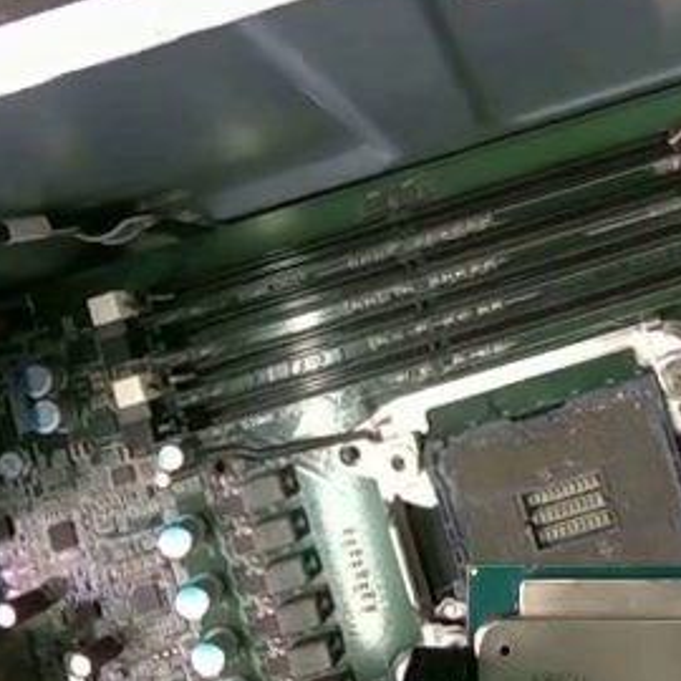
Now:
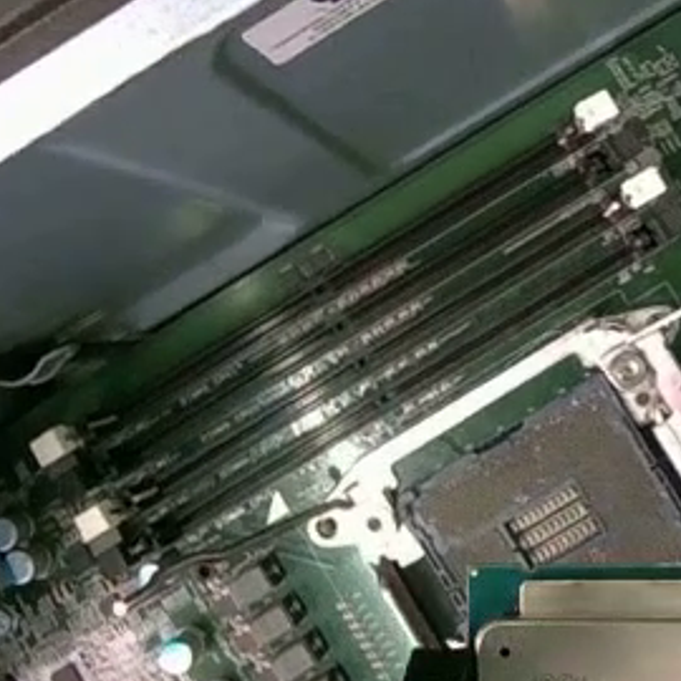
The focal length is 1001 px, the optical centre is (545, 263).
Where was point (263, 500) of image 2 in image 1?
[294, 412]
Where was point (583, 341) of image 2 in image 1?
[643, 339]
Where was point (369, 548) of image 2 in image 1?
[386, 485]
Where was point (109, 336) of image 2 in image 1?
[184, 216]
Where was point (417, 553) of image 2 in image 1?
[431, 501]
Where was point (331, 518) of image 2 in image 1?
[356, 447]
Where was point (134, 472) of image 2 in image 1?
[178, 354]
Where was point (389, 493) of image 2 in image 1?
[418, 436]
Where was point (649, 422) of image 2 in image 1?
out of view
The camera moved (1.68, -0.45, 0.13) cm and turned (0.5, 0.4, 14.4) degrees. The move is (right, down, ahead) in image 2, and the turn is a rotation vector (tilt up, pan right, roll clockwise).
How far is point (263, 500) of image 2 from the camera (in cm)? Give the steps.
In image 1: (294, 412)
Lens distortion: small
With the camera's turn undone = (294, 412) rotated by (-0.5, -0.4, -14.4) degrees = (332, 480)
Parallax in x = 332 - 263 = 69 px
Pixels from centre = 332 - 545 = -213 px
Depth = (focal length × move right - pixels from centre × move ahead) / parallax = (1001 × 1.68 - (-213) × 0.13) / 69 = (1681.68 - (-27.69)) / 69 = 1709.37 / 69 = 24.8 cm
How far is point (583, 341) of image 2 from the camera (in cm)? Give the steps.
In image 1: (643, 339)
Lens distortion: small
With the camera's turn undone = (643, 339) rotated by (-0.5, -0.4, -14.4) degrees = (653, 322)
Parallax in x = 653 - 583 = 70 px
Pixels from centre = 653 - 545 = 108 px
Depth = (focal length × move right - pixels from centre × move ahead) / parallax = (1001 × 1.68 - 108 × 0.13) / 70 = (1681.68 - 14.04) / 70 = 1667.64 / 70 = 23.8 cm
